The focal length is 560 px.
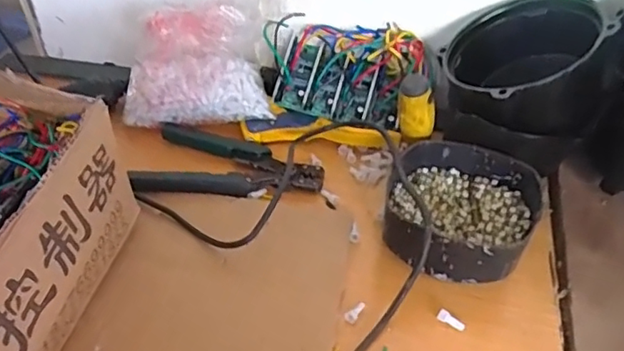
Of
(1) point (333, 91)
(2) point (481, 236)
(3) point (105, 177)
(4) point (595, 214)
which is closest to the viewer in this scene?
(3) point (105, 177)

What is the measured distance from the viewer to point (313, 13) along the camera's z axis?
2.049 ft

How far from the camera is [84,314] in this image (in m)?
0.421

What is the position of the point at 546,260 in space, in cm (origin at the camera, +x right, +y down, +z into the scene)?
(19.1, 7.1, 48.9)

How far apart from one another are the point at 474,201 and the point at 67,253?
0.337 meters

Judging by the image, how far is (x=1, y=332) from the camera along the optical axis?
0.309 meters

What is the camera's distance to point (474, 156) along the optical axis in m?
0.530

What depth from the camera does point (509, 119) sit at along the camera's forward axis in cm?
50.6

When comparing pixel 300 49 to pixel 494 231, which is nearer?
pixel 494 231

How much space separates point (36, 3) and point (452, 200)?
1.859ft

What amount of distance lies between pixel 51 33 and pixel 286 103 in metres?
0.352

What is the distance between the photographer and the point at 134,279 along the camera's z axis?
451 mm

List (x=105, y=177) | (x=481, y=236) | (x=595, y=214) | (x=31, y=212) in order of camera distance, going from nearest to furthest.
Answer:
(x=31, y=212)
(x=105, y=177)
(x=481, y=236)
(x=595, y=214)

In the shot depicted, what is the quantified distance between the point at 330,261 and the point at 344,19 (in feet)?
0.944

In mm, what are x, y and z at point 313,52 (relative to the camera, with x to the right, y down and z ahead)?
(0, -134, 630)

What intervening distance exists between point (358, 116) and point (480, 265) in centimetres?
22.4

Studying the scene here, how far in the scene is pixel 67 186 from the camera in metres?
0.373

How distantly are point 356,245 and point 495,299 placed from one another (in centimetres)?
11.7

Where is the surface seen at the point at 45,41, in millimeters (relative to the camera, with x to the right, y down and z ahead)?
(-357, -180, 728)

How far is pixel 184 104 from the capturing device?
595 mm

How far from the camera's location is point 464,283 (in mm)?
467

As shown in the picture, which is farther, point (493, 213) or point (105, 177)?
point (493, 213)

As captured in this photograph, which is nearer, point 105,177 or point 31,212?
point 31,212
